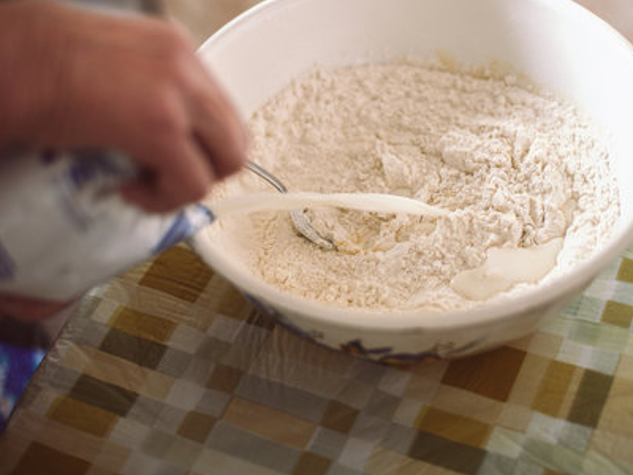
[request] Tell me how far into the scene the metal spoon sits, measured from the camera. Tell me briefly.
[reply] Roughly 30.9 inches from the viewpoint.
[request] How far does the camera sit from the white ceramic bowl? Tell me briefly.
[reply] 34.2 inches or so.
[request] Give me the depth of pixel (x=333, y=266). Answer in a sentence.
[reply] Pixel (x=333, y=266) sits about 30.0 inches away.
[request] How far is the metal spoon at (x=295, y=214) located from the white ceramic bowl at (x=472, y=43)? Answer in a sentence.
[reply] That's roughly 7.3 inches.
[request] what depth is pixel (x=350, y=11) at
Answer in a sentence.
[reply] I'd estimate 33.9 inches.
